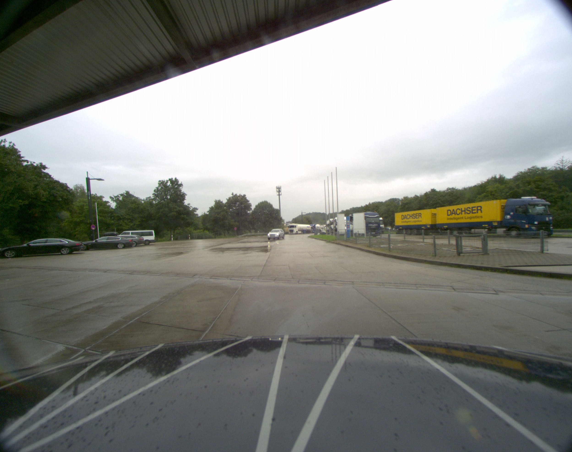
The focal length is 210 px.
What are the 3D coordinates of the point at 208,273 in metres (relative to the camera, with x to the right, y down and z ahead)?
(-3.06, 1.86, 8.14)

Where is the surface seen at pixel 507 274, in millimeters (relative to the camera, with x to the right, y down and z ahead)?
(6604, 1466, 6164)

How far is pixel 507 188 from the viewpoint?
121ft

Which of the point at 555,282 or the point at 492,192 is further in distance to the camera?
the point at 492,192

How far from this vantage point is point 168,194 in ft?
139

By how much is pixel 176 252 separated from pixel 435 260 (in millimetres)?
17700

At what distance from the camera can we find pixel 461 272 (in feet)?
22.9

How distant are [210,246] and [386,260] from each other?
735 inches

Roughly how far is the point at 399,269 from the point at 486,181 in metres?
48.8

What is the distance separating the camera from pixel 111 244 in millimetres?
22076

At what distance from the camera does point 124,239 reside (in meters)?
22.8

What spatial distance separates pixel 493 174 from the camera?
41.1 m

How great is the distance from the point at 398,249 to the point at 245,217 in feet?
163

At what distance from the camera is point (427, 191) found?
5479 centimetres

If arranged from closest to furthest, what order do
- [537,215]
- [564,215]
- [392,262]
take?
1. [392,262]
2. [537,215]
3. [564,215]

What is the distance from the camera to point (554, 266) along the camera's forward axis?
270 inches

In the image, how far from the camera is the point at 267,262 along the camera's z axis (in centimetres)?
1039

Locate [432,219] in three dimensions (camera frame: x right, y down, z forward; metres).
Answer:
(21.25, -0.90, 30.11)

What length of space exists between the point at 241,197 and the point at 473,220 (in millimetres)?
53872

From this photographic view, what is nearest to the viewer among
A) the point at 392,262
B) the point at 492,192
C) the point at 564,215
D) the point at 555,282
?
the point at 555,282

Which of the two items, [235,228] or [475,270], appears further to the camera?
[235,228]

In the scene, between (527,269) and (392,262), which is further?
(392,262)

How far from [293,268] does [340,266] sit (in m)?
1.99
